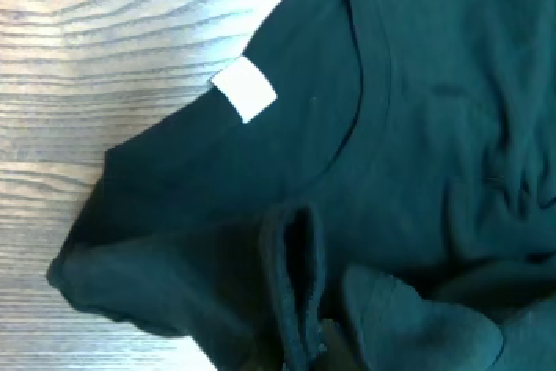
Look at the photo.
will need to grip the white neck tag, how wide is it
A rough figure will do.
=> 3 centimeters.
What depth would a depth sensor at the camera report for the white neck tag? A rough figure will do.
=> 32 centimeters.
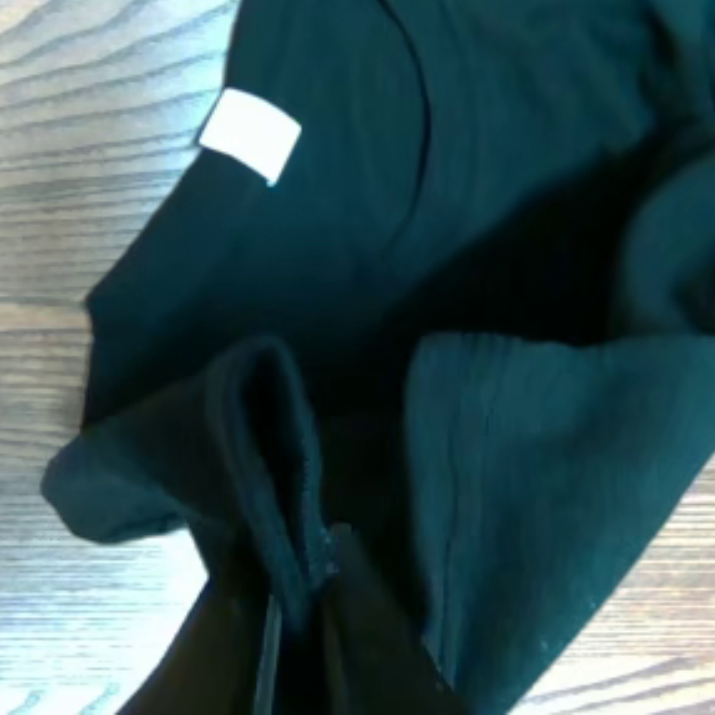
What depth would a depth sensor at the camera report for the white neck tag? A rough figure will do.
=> 32 centimeters.
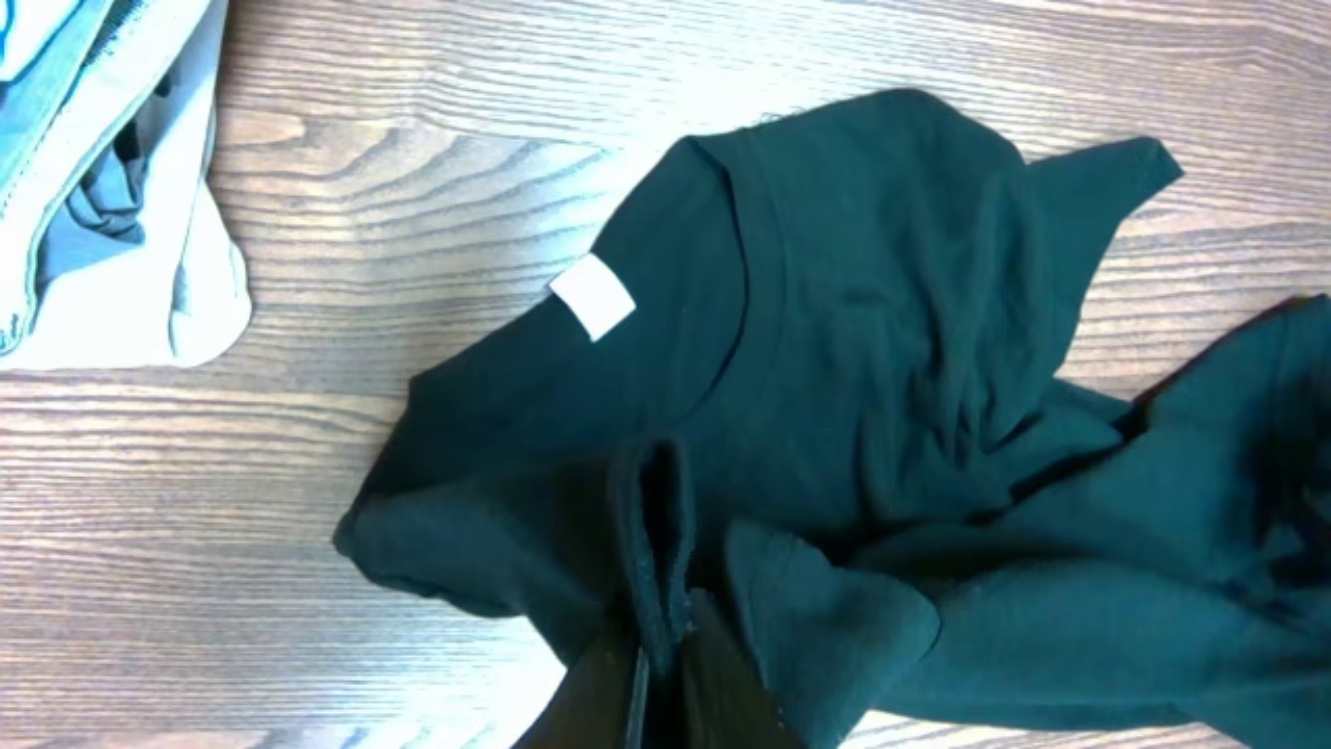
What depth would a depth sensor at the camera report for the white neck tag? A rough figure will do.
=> 32 centimeters.
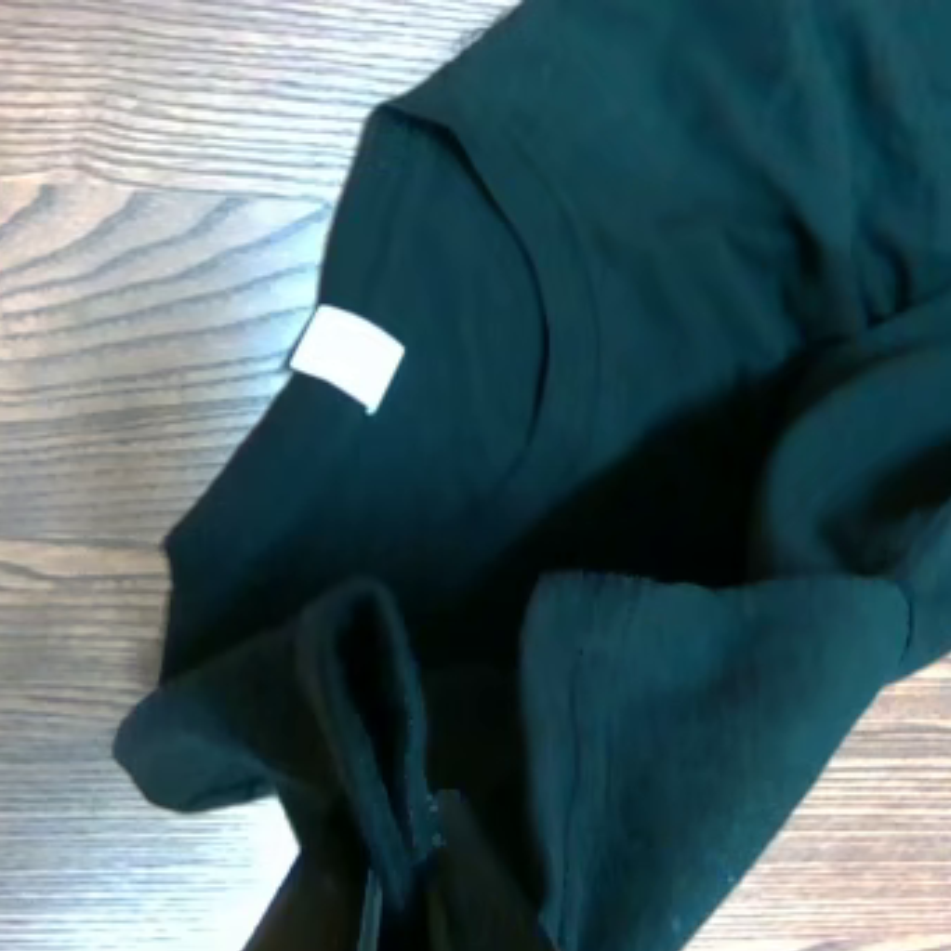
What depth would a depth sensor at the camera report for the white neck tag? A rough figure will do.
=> 32 centimeters.
